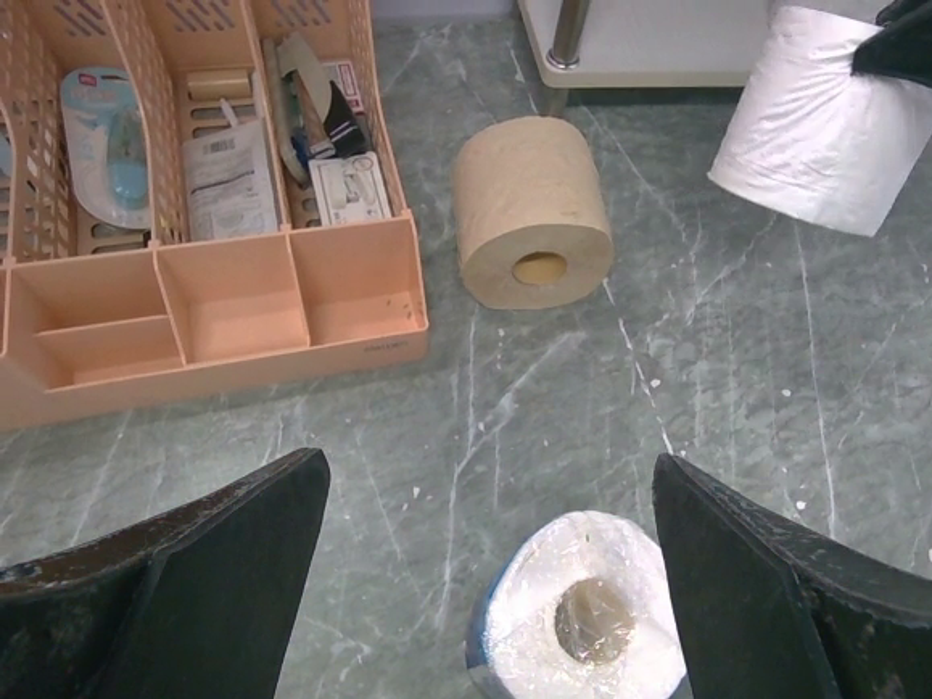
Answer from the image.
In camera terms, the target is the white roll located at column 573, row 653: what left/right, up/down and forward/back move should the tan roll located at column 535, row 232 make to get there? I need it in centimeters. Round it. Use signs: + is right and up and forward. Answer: [+1, -23, -13]
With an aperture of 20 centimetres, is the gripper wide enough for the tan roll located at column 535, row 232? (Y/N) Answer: Y
